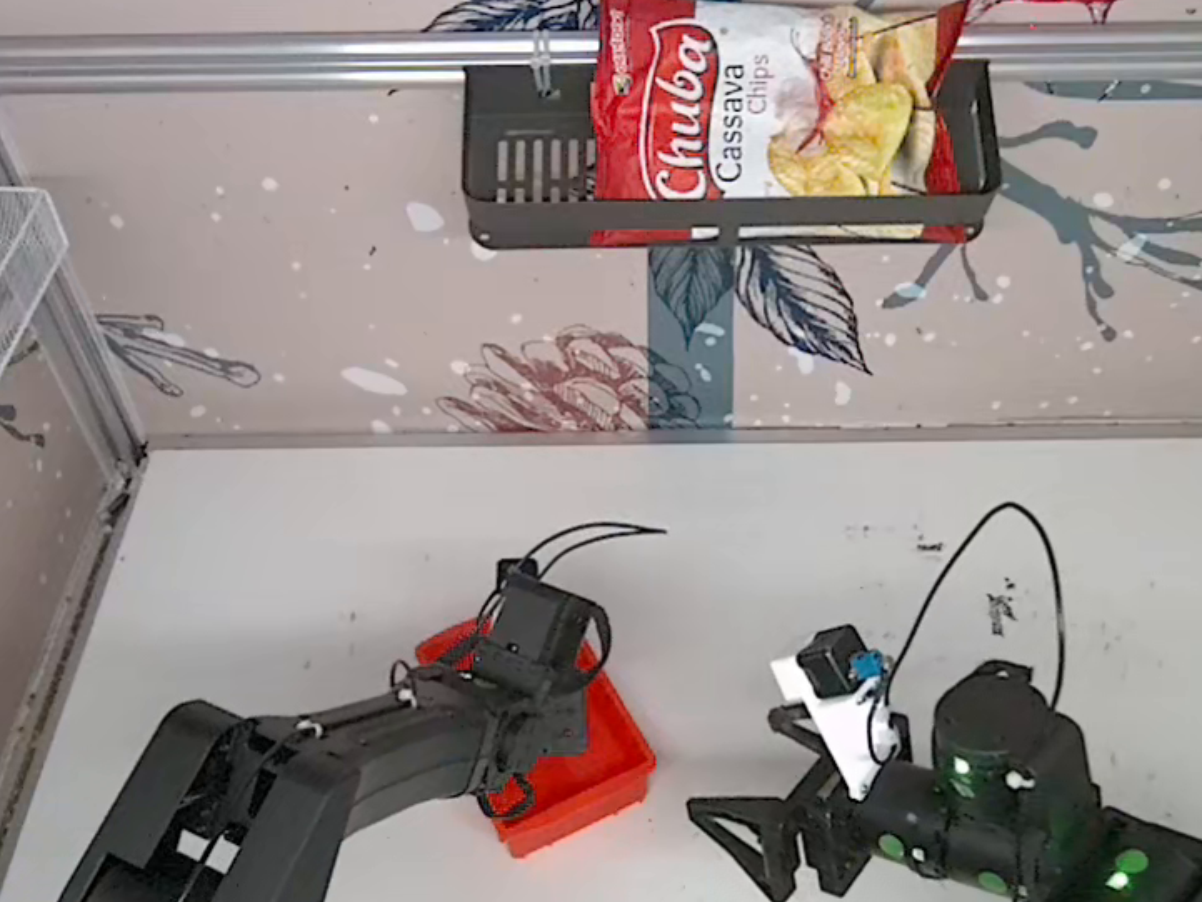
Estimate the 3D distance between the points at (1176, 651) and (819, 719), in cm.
54.6
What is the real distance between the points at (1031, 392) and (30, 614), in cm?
100.8
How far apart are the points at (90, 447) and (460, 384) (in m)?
0.384
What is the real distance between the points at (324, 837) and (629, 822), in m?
0.471
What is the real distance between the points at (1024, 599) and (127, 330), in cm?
88.8
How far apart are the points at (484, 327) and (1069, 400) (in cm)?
60.8
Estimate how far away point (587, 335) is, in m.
1.195
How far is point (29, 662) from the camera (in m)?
1.110
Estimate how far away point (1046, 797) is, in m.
0.584
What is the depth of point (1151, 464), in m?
1.215
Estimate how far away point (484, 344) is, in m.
1.199
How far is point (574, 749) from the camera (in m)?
0.908
